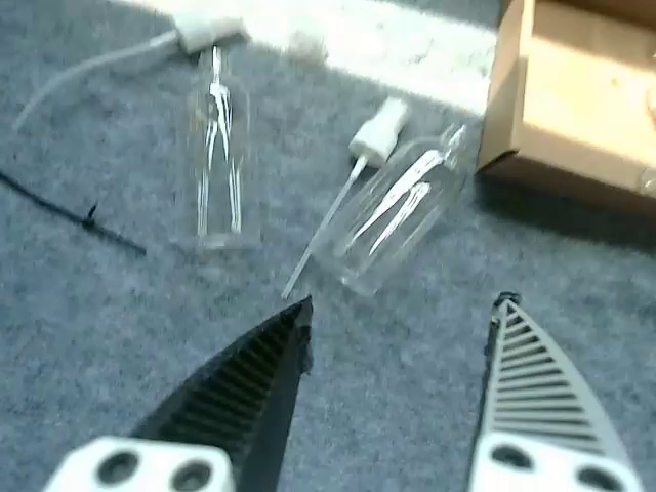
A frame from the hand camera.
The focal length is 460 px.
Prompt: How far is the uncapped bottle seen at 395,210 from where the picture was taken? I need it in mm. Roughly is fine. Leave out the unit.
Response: 257

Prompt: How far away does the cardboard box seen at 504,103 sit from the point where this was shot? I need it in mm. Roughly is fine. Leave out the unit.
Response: 251

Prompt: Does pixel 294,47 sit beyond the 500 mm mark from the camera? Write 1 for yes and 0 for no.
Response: 0

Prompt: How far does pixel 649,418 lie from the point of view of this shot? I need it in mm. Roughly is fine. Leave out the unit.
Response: 255

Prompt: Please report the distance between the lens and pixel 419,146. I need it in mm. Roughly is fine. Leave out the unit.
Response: 264

